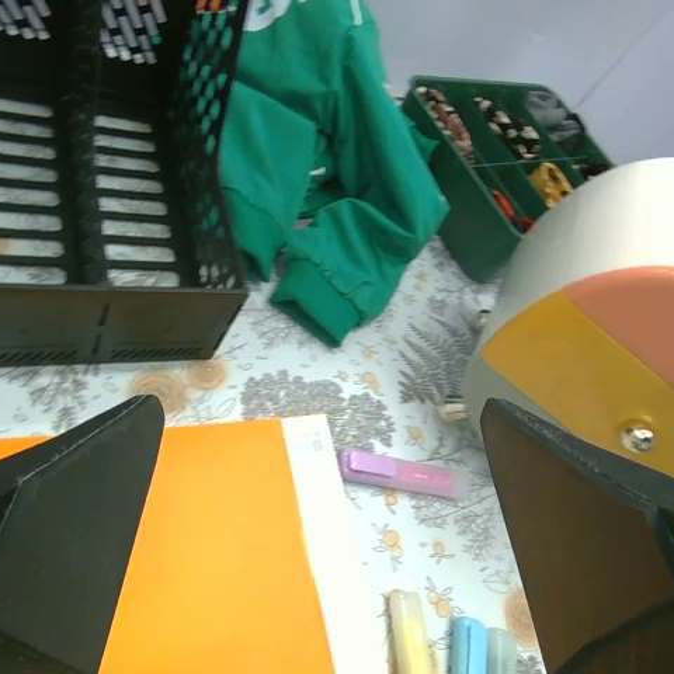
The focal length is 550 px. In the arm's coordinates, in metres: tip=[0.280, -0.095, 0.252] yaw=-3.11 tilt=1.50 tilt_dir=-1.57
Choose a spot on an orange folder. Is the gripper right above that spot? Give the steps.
Orange folder: pixel (219, 596)
Where the gripper would land: (149, 574)
Error right in the image ≈ 0.042 m
Error up in the image ≈ -0.007 m
Image right, in the arm's axes = (cos(yaw), sin(yaw)) = (cos(-3.11), sin(-3.11)) = (-1.000, -0.032)
Image up, in the arm's axes = (-sin(yaw), cos(yaw)) = (0.032, -1.000)
Move = error right · image right + error up · image up = 0.042 · (-1.000, -0.032) + (-0.007) · (0.032, -1.000) = (-0.042, 0.006) m
Goal = tip + move = (0.280, -0.095) + (-0.042, 0.006) = (0.238, -0.089) m
Distance to move = √((-0.042)² + 0.006²) = 0.042 m
Lined up (within 0.02 m)? 0.042 ≥ 0.02, so no
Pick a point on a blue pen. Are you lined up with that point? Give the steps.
Blue pen: pixel (469, 632)
Where the gripper would land: (149, 574)
Error right in the image ≈ 0.221 m
Error up in the image ≈ -0.016 m
Image right, in the arm's axes = (cos(yaw), sin(yaw)) = (cos(-3.11), sin(-3.11)) = (-1.000, -0.032)
Image up, in the arm's axes = (-sin(yaw), cos(yaw)) = (0.032, -1.000)
Move = error right · image right + error up · image up = 0.221 · (-1.000, -0.032) + (-0.016) · (0.032, -1.000) = (-0.222, 0.009) m
Goal = tip + move = (0.280, -0.095) + (-0.222, 0.009) = (0.058, -0.086) m
Distance to move = √((-0.222)² + 0.009²) = 0.222 m
Lined up (within 0.02 m)? 0.222 ≥ 0.02, so no
